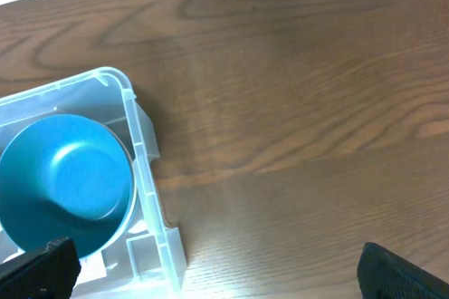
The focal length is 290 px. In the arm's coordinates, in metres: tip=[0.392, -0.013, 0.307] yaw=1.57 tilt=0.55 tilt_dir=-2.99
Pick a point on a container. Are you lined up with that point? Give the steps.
Container: pixel (130, 275)
Spot straight below the gripper: (236, 207)
Error right in the picture ≈ -0.149 m
Error up in the picture ≈ -0.097 m
Picture right, in the arm's axes = (cos(yaw), sin(yaw)) = (cos(1.57), sin(1.57)) = (0.001, 1.000)
Picture up, in the arm's axes = (-sin(yaw), cos(yaw)) = (-1.000, 0.001)
Move = error right · picture right + error up · picture up = -0.149 · (0.001, 1.000) + (-0.097) · (-1.000, 0.001) = (0.097, -0.149) m
Goal = tip + move = (0.392, -0.013) + (0.097, -0.149) = (0.489, -0.162) m
Distance to move = √(0.097² + (-0.149)²) = 0.178 m
Lined up (within 0.02 m)? 0.178 ≥ 0.02, so no
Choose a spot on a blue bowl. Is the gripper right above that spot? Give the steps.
Blue bowl: pixel (64, 186)
Spot straight below the gripper: (236, 207)
Error right in the picture ≈ -0.230 m
Error up in the picture ≈ 0.029 m
Picture right, in the arm's axes = (cos(yaw), sin(yaw)) = (cos(1.57), sin(1.57)) = (0.001, 1.000)
Picture up, in the arm's axes = (-sin(yaw), cos(yaw)) = (-1.000, 0.001)
Move = error right · picture right + error up · picture up = -0.230 · (0.001, 1.000) + 0.029 · (-1.000, 0.001) = (-0.029, -0.230) m
Goal = tip + move = (0.392, -0.013) + (-0.029, -0.230) = (0.363, -0.243) m
Distance to move = √((-0.029)² + (-0.230)²) = 0.232 m
Lined up (within 0.02 m)? 0.232 ≥ 0.02, so no
